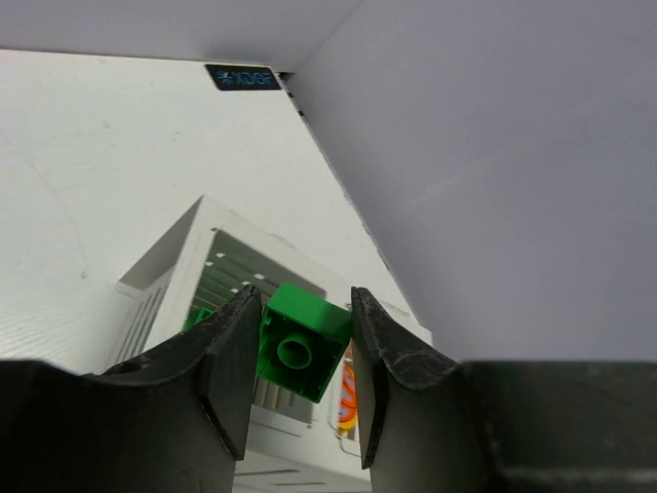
In this picture, how far from the camera is the green brick @ column 299, row 354? (Unit: metres) Digits only.
Answer:
0.148
